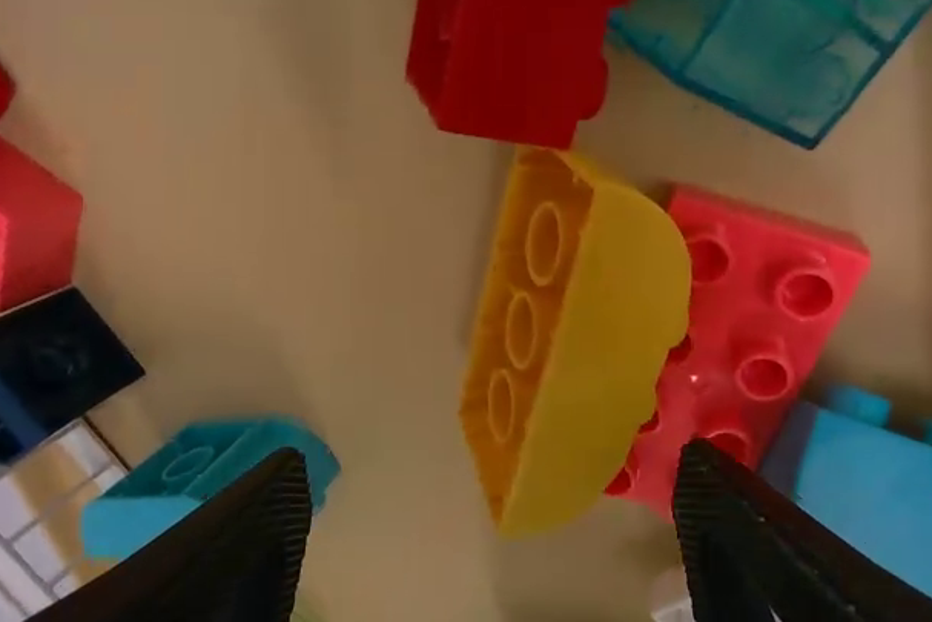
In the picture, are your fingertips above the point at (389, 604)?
yes
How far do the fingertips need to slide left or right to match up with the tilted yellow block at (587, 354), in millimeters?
right 13 mm
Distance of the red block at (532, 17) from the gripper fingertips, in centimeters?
around 7 cm
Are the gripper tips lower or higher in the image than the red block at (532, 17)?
lower
